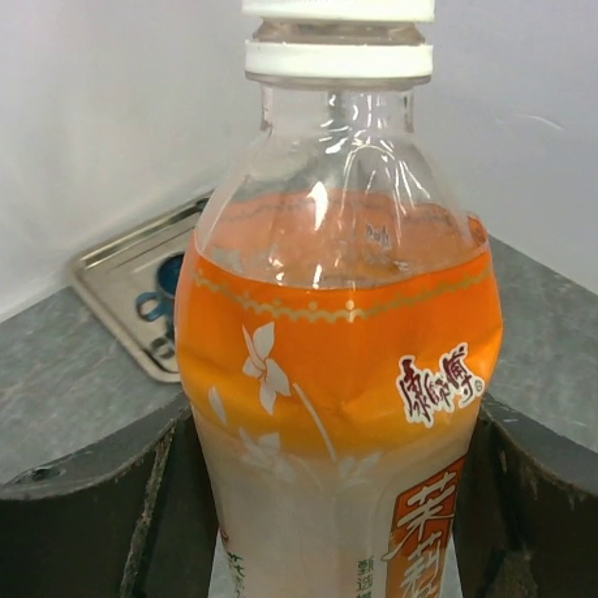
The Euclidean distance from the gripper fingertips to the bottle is seven centimetres.
